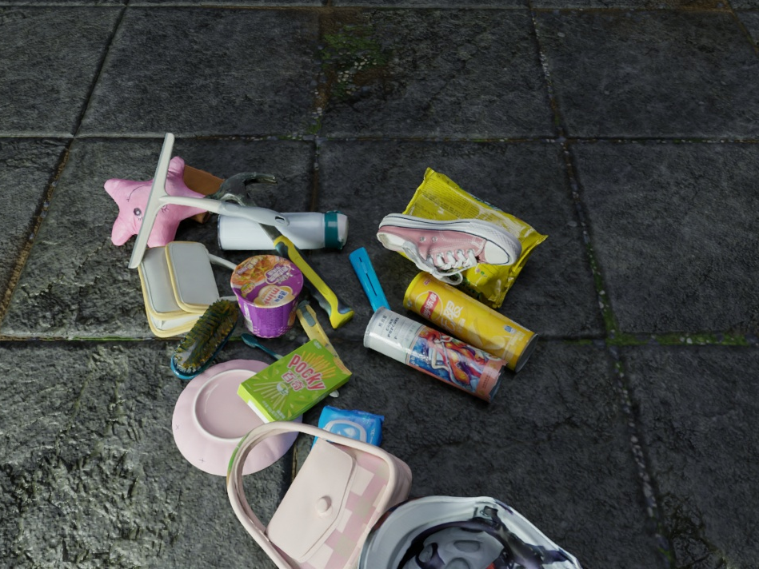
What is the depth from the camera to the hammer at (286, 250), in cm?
122.9
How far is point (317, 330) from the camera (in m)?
1.175
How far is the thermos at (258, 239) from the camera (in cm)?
129.3
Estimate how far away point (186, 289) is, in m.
1.196
